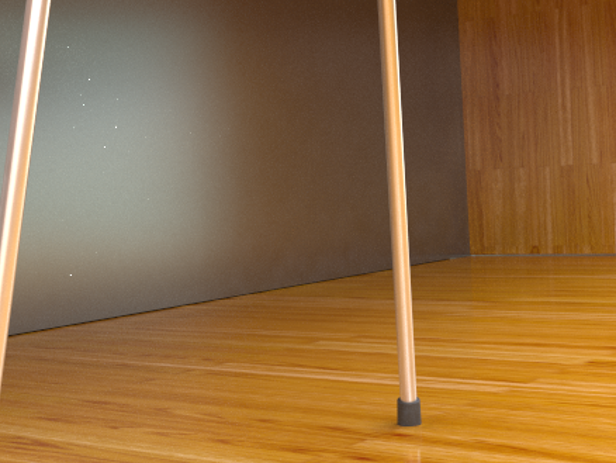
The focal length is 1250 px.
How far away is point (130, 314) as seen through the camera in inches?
69.2

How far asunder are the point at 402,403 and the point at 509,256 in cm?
156

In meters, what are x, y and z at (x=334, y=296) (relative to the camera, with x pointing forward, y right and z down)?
(1.87, 0.04, 0.10)

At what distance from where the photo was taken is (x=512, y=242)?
2.46 meters

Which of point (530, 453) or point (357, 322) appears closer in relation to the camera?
point (530, 453)

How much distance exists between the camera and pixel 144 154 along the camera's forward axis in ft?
5.81

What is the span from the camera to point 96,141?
1.70 m

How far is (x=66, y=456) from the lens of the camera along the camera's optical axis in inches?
34.0

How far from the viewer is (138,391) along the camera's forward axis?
3.66ft

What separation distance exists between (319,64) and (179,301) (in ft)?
1.73

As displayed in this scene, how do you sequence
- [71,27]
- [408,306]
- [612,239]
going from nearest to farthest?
[408,306] < [71,27] < [612,239]

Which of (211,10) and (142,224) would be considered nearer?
(142,224)

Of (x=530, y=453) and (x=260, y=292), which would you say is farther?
(x=260, y=292)

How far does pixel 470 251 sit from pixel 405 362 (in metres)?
1.63

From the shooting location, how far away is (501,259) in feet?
7.82

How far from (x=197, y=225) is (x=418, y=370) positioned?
763mm

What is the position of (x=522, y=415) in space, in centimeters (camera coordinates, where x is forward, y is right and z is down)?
(94, 16, 14)

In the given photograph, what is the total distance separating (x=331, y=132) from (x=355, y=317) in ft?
2.02

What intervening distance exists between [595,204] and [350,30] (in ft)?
1.87

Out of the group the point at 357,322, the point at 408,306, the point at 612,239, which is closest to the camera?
the point at 408,306

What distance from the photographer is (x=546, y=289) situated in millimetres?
1815

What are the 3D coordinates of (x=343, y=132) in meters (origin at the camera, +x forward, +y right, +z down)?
(2.17, 0.06, -0.17)

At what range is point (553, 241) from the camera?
7.90 ft
